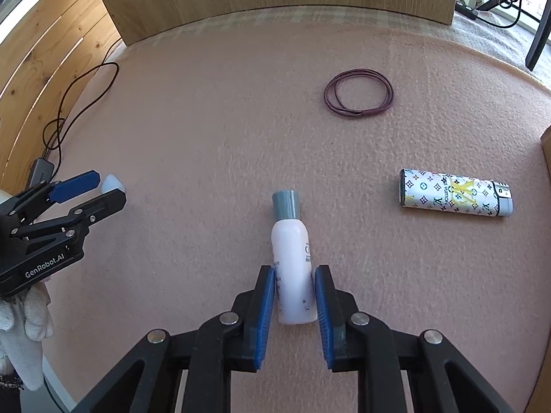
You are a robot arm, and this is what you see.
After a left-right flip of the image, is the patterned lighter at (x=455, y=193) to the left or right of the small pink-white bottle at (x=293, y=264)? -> left
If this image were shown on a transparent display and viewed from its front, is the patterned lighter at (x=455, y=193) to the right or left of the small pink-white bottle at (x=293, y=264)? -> right
